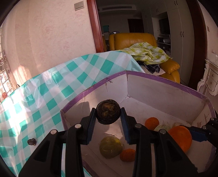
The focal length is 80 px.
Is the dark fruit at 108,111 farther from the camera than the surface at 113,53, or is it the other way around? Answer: the surface at 113,53
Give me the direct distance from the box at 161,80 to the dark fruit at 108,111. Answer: 19.1 centimeters
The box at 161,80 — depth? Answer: 20.9 centimeters
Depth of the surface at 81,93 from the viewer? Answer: 19.9 centimeters
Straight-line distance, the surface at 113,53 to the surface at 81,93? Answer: 23.6 centimeters
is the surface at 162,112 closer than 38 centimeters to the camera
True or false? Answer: true
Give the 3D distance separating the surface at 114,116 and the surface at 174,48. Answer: 228.1 centimeters
